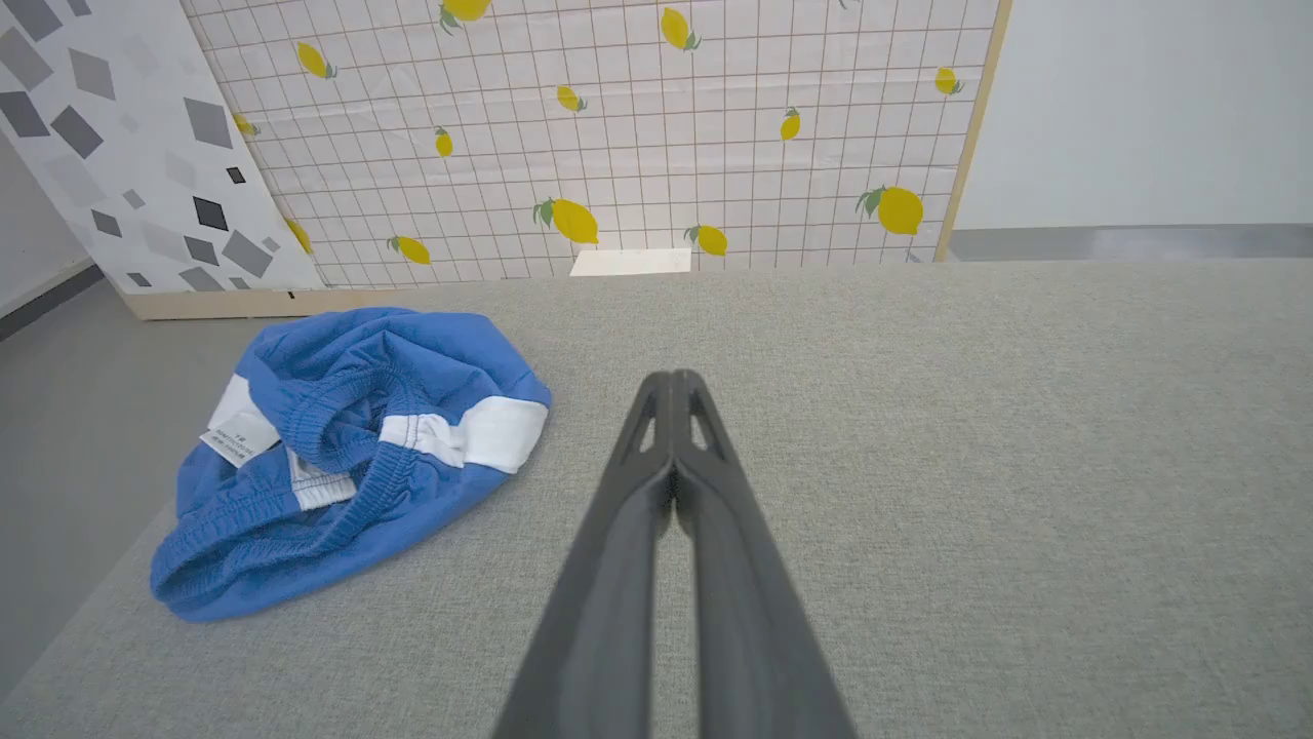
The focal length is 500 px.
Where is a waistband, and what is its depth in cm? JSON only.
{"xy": [340, 411], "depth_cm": 25.0}
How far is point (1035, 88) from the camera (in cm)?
87.9
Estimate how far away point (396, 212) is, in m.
0.953
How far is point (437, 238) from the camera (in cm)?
98.1
